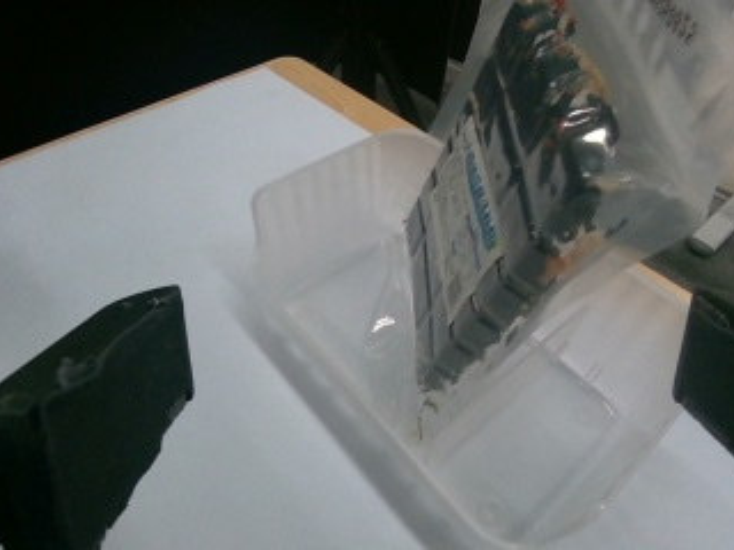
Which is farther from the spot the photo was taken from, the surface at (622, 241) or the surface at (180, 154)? The surface at (180, 154), by depth.
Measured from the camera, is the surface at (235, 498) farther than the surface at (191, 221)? No
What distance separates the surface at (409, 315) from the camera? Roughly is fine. Roughly 35 centimeters.
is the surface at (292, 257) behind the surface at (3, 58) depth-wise No
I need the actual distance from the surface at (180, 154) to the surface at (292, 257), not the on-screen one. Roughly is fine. That's roughly 20 centimeters.
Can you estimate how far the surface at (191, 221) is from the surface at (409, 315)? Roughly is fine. 19 centimeters
